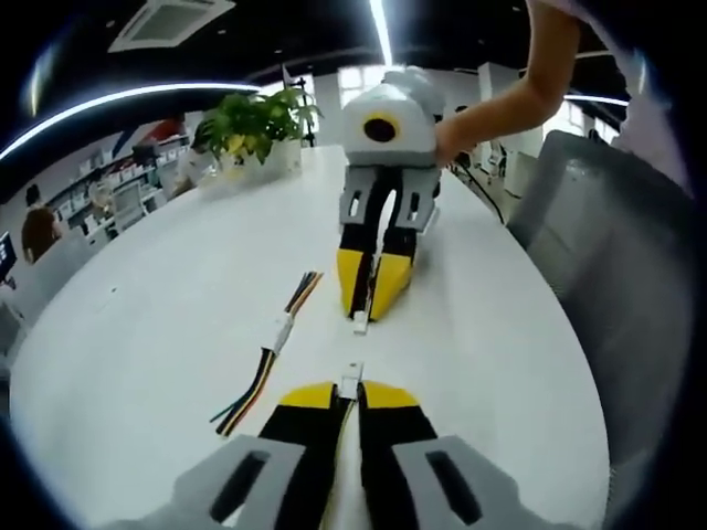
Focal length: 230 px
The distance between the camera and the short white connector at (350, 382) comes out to 12 centimetres.
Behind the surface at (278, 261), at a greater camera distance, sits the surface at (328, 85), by 360 centimetres.
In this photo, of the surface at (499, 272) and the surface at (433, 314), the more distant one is the surface at (499, 272).
